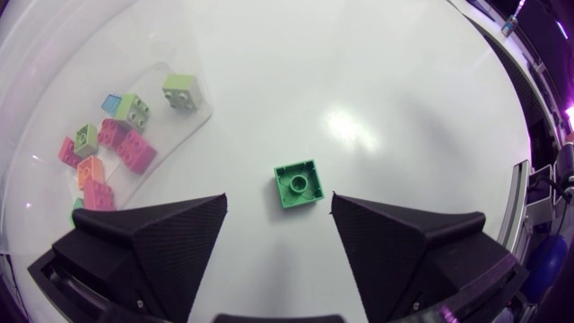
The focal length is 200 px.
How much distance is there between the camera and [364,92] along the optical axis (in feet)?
0.67

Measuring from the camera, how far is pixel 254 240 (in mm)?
153

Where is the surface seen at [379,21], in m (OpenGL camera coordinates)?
(0.169, 0.207, -0.262)

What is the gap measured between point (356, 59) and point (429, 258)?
0.787ft

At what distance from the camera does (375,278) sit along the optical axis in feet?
0.20

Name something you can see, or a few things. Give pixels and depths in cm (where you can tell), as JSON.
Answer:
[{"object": "green duplo brick", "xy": [298, 185], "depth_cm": 15.7}, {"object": "clear container", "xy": [184, 126]}]

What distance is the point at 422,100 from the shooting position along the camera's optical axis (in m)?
0.20

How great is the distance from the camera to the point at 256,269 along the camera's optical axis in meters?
0.14

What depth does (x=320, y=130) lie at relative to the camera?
18.8 cm

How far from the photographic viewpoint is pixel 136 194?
165 mm

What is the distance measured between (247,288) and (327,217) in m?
0.09

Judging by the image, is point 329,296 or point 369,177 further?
point 369,177

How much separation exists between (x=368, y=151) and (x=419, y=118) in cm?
8.8

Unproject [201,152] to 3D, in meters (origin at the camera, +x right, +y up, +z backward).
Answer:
(-0.072, -0.005, -0.181)

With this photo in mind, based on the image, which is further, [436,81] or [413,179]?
[436,81]

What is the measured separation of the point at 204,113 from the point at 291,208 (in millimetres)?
118

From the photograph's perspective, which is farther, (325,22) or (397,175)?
(325,22)

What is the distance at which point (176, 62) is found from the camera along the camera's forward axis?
0.12 m
